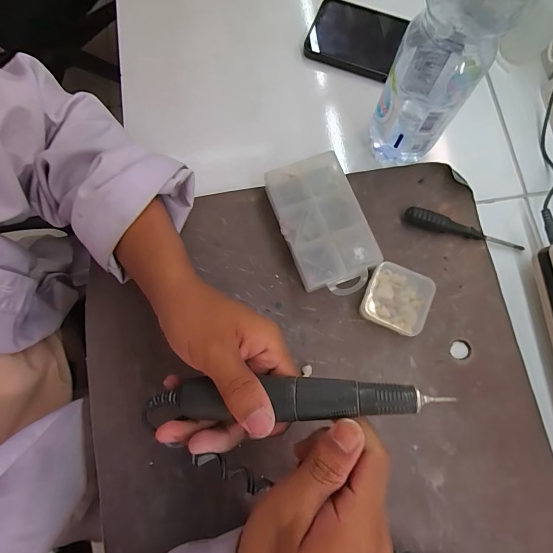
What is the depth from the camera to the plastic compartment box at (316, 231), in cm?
32.9
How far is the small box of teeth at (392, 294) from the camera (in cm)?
32.0
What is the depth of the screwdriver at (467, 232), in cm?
33.6
